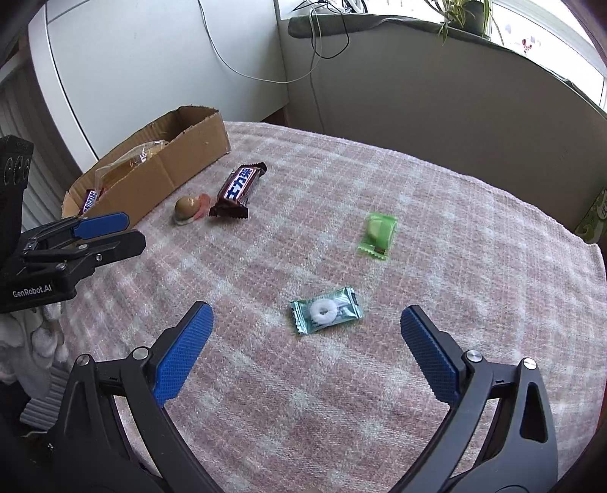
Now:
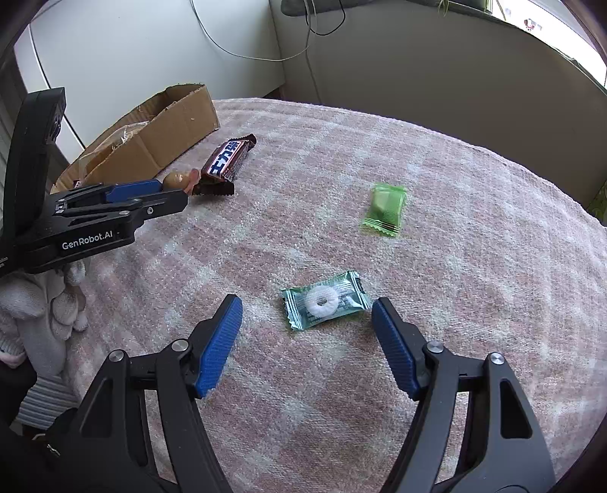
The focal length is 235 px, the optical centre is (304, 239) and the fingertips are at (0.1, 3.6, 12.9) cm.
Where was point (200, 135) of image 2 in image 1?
[213, 158]
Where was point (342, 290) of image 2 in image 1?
[340, 302]
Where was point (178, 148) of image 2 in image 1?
[192, 168]
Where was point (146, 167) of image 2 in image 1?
[162, 185]
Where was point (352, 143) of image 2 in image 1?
[351, 174]
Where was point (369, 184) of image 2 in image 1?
[365, 213]
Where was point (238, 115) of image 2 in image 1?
[248, 140]
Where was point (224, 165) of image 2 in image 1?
[239, 191]
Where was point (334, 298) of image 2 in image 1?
[333, 309]
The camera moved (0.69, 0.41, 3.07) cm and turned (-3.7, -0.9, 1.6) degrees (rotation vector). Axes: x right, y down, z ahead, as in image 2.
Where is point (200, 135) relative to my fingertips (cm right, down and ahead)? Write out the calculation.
Match in image 1: (213, 158)
Lens distortion: too large to triangulate
Estimated depth ≈ 25.0 cm
Right of the camera ≈ -12.9 cm
Down from the camera ≈ -12.9 cm
Offset = (right, down, depth) - fingertips = (-12.9, -12.9, 25.0) - (0.1, 3.6, 12.9) = (-13.0, -16.5, 12.1) cm
If I closed now, would that point be between the fingertips? no
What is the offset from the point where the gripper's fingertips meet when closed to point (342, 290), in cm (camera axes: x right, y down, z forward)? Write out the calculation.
Match in image 1: (340, 302)
Lens distortion: small
Corrected for the turn = (340, 302) rotated by (3.7, 0.9, -1.6) degrees = (345, 285)
Shift in y = 285 - 290 = -5 px, too small to triangulate
Estimated depth ≈ 12.6 cm
Right of the camera = (x - centre x) · depth / focal length = (342 - 304) · 12.6 / 235 = 2.0 cm
Down from the camera = (y - centre y) · depth / focal length = (290 - 239) · 12.6 / 235 = 2.7 cm
Offset = (right, down, depth) - fingertips = (2.0, 2.7, 12.6) - (0.1, 3.6, 12.9) = (1.9, -0.9, -0.3) cm
If I closed now, would that point be between the fingertips? yes
